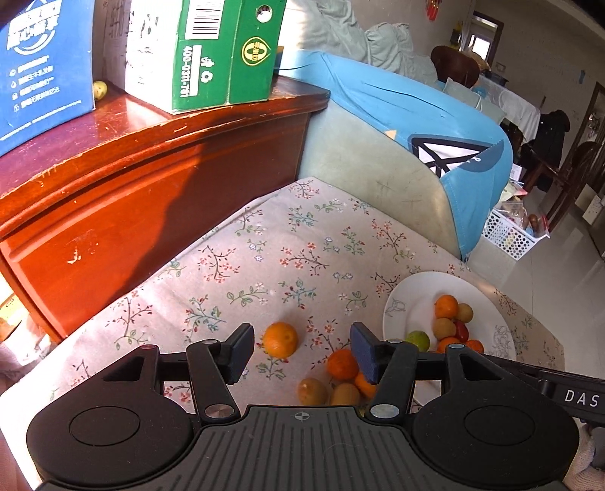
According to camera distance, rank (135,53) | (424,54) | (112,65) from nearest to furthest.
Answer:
(135,53), (112,65), (424,54)

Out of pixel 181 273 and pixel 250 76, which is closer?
pixel 250 76

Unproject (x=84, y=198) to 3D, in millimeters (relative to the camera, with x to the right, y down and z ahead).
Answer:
(-185, -53, 183)

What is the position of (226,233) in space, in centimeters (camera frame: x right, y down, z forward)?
(-9.9, -3.5, 35.7)

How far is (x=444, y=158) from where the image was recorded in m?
0.343

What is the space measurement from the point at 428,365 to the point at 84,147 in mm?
256

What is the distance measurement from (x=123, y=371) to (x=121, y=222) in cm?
21.2

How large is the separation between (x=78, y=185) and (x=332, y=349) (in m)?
0.279

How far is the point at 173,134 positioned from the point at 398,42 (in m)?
1.140

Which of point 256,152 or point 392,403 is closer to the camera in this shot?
point 392,403

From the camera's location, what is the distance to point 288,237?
37.7 cm

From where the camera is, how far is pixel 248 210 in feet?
1.314

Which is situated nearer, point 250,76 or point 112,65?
point 250,76

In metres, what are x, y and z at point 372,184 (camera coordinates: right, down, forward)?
(0.112, -0.124, 0.437)

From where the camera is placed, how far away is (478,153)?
312mm

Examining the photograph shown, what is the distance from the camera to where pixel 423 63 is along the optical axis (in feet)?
4.105

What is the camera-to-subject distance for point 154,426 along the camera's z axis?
4.8 centimetres

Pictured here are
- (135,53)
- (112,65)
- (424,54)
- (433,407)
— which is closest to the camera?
(433,407)

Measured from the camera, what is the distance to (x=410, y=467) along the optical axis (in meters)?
0.039

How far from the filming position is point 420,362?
0.309 ft

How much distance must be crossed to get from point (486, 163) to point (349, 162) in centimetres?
21.8

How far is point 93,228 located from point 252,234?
204mm

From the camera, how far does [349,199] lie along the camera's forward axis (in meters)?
0.451
